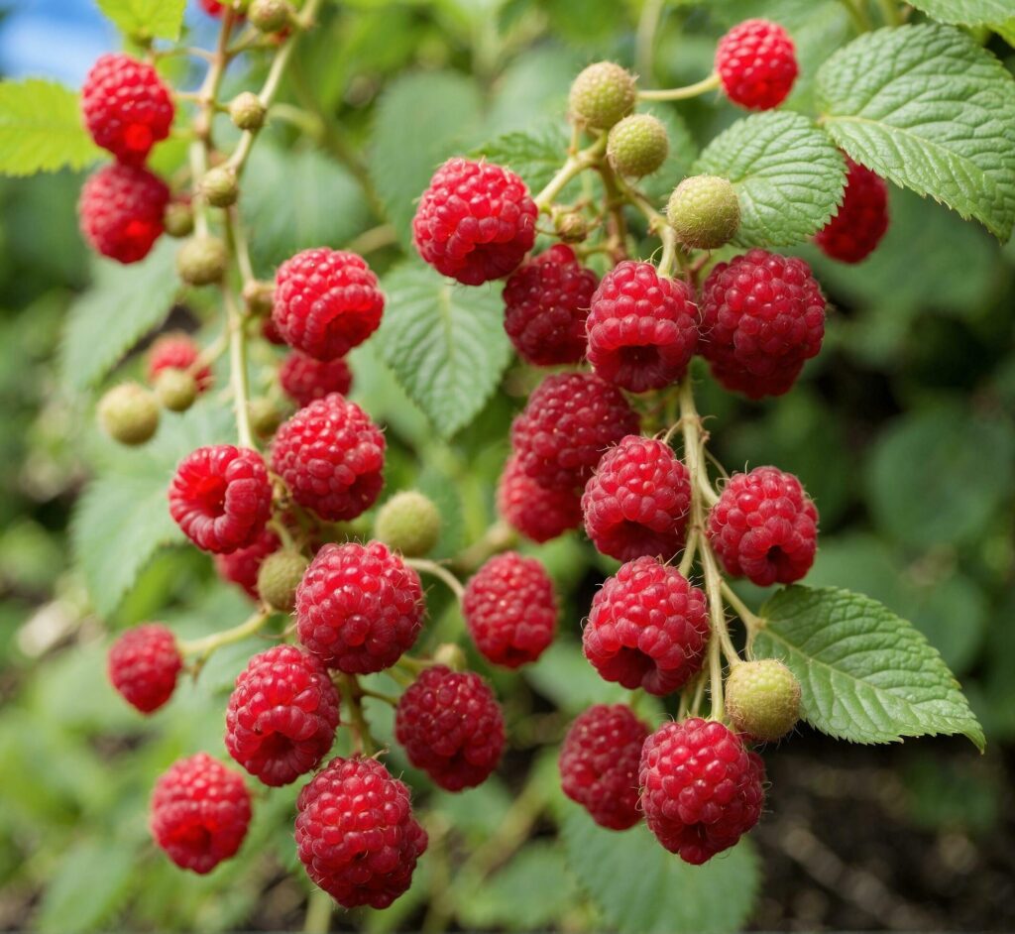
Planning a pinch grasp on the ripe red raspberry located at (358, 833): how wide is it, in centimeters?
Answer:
1.7 centimeters, roughly.
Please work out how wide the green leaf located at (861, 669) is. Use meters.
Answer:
About 0.020 meters across.
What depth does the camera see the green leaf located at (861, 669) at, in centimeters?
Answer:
The depth is 24.6 centimeters.
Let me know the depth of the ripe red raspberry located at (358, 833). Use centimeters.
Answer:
That's 23.5 centimeters.
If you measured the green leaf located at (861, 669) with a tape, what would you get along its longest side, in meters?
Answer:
Looks like 0.038 meters.
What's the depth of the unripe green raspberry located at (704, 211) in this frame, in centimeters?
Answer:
The camera is 24.1 centimeters from the unripe green raspberry located at (704, 211).
